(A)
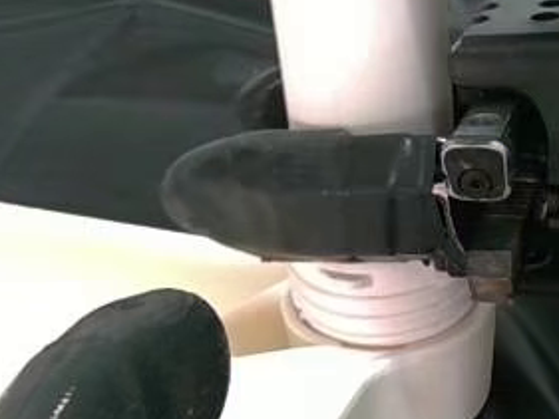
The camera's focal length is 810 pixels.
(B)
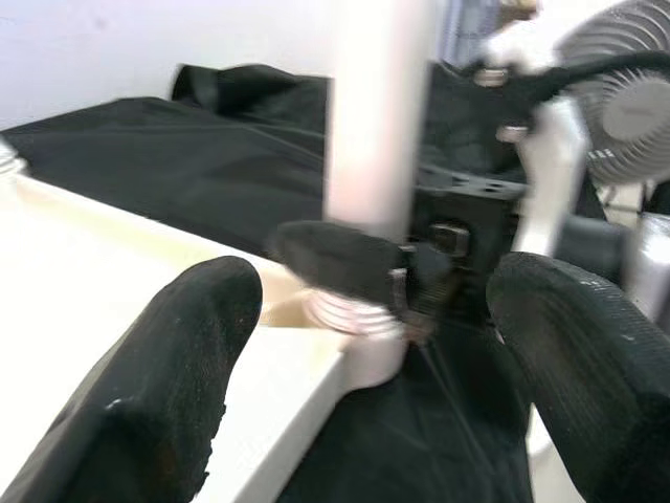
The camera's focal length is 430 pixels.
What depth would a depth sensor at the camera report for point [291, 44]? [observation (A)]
approximately 16 cm
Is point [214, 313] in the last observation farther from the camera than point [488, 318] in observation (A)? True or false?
false
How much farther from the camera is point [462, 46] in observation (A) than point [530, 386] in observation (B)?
7 cm
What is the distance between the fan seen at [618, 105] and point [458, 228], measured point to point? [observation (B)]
approximately 35 cm
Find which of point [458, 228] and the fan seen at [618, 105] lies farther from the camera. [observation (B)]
the fan seen at [618, 105]
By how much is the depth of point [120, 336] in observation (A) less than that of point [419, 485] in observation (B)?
10 cm
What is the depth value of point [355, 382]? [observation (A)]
approximately 18 cm
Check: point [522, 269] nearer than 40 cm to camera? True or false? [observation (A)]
true
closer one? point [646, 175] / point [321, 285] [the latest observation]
point [321, 285]
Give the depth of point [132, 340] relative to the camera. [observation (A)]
approximately 8 cm
